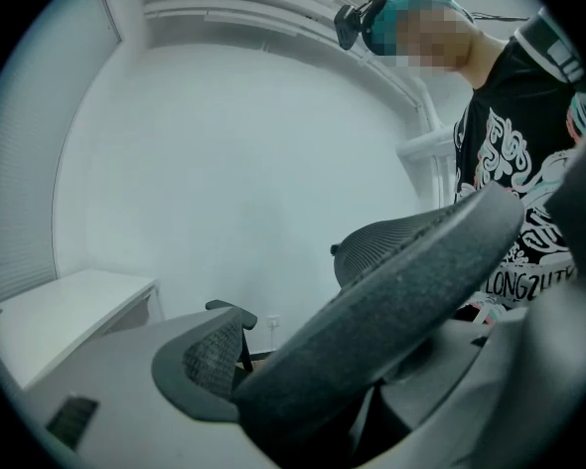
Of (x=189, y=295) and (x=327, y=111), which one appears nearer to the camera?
(x=189, y=295)

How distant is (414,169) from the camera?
1407 millimetres

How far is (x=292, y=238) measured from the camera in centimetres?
95.6

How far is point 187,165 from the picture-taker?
2.339ft

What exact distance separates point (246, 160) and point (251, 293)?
2.669 feet

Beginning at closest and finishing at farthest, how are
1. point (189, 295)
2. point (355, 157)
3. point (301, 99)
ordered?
1. point (189, 295)
2. point (301, 99)
3. point (355, 157)

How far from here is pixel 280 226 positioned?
3.029ft

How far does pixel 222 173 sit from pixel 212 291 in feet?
2.28

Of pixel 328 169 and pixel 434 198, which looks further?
pixel 434 198

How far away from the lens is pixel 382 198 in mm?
1219

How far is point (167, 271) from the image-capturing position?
720 millimetres

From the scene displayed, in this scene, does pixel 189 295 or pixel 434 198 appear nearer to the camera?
pixel 189 295

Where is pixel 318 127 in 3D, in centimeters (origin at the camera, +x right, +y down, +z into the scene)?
(18.0, -78.2, 95.1)

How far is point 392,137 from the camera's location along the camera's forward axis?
4.069 feet

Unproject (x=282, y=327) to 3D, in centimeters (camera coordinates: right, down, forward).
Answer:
(-7.9, 67.1, 98.4)

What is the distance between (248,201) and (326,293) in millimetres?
858

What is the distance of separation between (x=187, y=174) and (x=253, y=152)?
16.02 inches

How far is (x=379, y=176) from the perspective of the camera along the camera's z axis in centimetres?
119.1

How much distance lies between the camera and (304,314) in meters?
1.04

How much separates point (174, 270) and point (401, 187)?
2.04m

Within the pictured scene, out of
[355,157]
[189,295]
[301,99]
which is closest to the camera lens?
[189,295]

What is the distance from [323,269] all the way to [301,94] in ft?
4.34

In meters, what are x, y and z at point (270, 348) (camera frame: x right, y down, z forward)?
(-0.172, 0.851, 0.964)
